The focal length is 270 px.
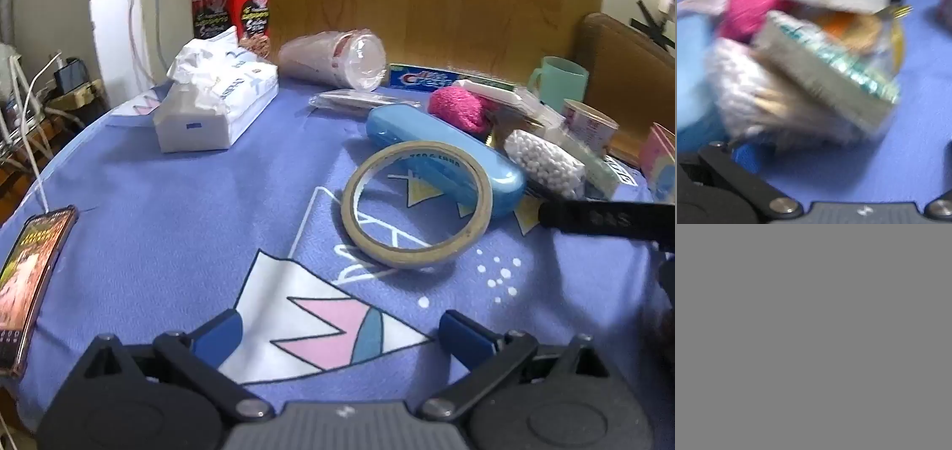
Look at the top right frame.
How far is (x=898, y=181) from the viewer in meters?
0.14

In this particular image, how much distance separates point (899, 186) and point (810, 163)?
0.163 feet

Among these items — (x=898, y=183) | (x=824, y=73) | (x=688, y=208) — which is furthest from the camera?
(x=898, y=183)

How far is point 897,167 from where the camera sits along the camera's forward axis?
0.14 metres

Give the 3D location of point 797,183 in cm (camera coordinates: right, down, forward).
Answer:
(-1.0, 3.8, 14.2)

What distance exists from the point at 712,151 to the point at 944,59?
17.8cm

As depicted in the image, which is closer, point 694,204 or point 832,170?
point 694,204

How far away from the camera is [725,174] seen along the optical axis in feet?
0.26

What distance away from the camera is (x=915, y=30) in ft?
0.72

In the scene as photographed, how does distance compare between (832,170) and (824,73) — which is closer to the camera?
(824,73)

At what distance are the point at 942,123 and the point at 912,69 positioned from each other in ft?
0.17

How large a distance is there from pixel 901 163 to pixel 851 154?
2.9 centimetres

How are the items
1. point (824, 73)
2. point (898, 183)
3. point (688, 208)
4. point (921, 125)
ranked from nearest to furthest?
1. point (688, 208)
2. point (824, 73)
3. point (898, 183)
4. point (921, 125)

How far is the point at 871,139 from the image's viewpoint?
15.5 centimetres

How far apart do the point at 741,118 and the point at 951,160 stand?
0.366ft

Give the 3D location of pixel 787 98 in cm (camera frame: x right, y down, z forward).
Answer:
(-1.2, -0.6, 11.6)

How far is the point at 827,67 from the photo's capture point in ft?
0.34

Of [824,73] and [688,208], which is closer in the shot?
[688,208]

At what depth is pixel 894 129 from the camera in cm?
15.7

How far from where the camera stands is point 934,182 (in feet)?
0.43

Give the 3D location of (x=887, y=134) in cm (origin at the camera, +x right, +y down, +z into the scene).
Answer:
(4.2, 1.4, 15.6)

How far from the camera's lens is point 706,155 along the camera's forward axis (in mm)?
88

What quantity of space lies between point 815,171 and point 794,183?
0.047 feet
